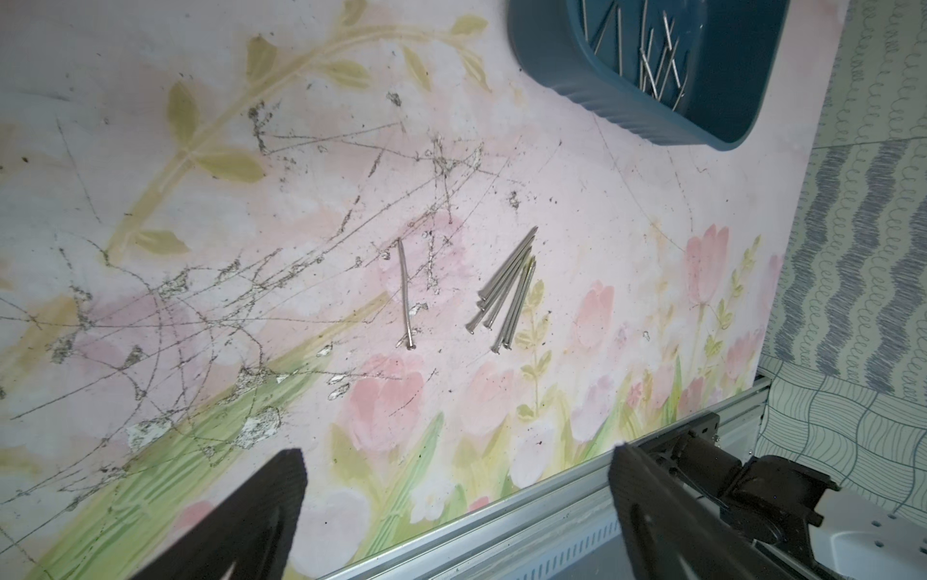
### sideways move needed to align with the nail at column 410, row 343?
[A] right by 34 mm [B] left by 34 mm
B

### From the fingertips, how far forward (along the gripper axis) is the nail at column 410, row 343?
[A] 132 mm [B] 588 mm [C] 1242 mm [D] 279 mm
A

